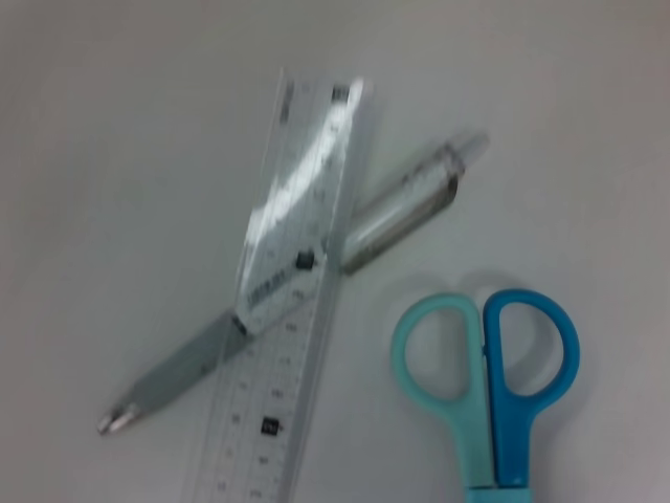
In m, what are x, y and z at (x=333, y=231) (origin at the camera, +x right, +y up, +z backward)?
(-0.003, 0.007, -0.196)

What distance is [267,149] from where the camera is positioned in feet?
0.662

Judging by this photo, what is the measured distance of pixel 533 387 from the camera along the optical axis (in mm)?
194

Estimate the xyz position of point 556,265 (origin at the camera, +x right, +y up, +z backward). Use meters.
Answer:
(0.066, -0.004, -0.197)

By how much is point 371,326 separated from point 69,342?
0.099 meters

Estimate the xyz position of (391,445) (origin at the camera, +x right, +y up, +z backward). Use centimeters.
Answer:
(1.5, -5.9, -19.5)

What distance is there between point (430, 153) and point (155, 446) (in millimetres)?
129

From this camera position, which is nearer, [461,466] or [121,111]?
[461,466]

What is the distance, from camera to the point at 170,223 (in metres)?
0.212

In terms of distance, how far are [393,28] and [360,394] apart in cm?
12.1

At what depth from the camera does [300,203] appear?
199 millimetres

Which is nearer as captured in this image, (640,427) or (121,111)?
(640,427)

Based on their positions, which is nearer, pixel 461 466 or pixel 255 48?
pixel 461 466

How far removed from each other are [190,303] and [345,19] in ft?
0.355

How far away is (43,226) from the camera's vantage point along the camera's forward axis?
0.710 feet

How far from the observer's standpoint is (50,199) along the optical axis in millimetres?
218

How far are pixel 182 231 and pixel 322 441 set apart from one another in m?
0.082

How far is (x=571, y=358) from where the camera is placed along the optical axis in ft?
0.606

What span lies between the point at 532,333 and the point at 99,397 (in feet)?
0.455

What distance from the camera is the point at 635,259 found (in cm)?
19.5

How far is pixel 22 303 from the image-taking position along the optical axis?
0.701 feet
